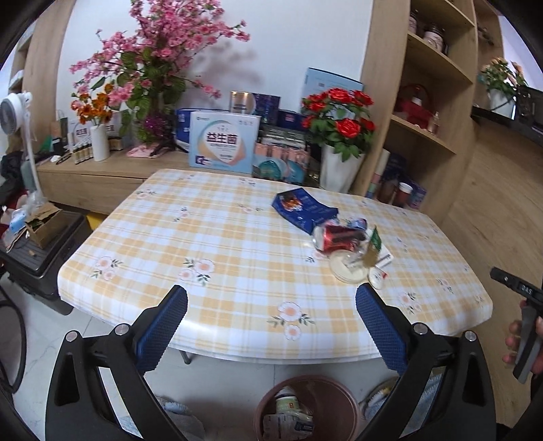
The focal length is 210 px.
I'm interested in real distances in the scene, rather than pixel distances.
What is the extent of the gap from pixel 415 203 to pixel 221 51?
1246mm

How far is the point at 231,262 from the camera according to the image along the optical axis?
15.39 inches

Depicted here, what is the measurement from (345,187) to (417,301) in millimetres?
539

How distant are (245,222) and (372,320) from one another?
43.6cm

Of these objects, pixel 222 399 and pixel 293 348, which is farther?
pixel 222 399

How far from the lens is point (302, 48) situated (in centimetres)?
72.9

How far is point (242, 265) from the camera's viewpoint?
38.8cm

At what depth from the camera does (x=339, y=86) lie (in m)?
0.766

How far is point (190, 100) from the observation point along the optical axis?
903 millimetres

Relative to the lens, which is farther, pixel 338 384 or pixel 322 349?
pixel 338 384

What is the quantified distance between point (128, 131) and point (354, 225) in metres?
1.125

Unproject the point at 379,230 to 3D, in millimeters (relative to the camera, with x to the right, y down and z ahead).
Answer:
(342, 17, 587)

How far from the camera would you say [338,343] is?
0.930ft

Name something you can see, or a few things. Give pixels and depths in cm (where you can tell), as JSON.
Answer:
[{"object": "round lid", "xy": [346, 271], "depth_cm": 40.9}, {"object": "brown bin", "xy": [307, 409]}, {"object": "red can", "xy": [336, 237], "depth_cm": 41.6}, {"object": "cardboard box", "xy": [44, 227]}, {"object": "blue packet", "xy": [304, 209], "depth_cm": 57.5}, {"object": "checked table", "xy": [238, 237], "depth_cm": 45.2}]

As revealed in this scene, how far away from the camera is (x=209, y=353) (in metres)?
0.263

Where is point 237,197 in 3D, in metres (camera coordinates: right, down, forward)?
(-0.095, -0.080, 0.597)

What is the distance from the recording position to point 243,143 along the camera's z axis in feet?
2.493

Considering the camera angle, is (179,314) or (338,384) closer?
(179,314)
